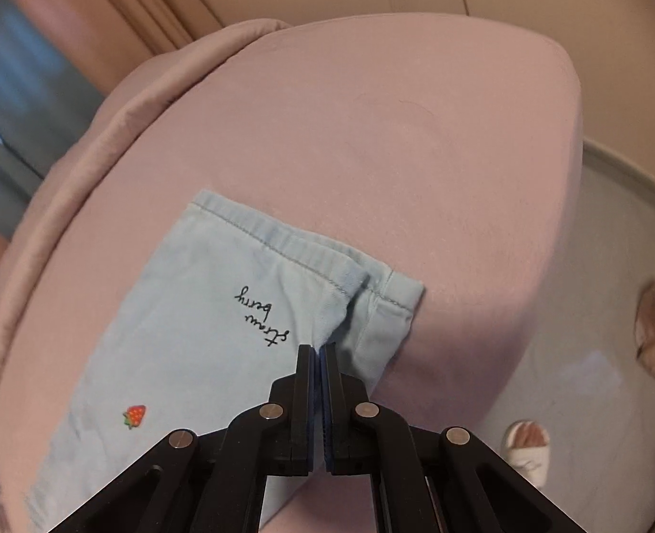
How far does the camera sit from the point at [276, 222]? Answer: Close to 17.3 cm.
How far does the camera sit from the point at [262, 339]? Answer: Close to 13.9 cm.
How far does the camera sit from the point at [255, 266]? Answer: Close to 16.3 cm.
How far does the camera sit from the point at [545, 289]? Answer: Close to 10.5 cm.
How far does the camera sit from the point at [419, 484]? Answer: Close to 4.7 cm.
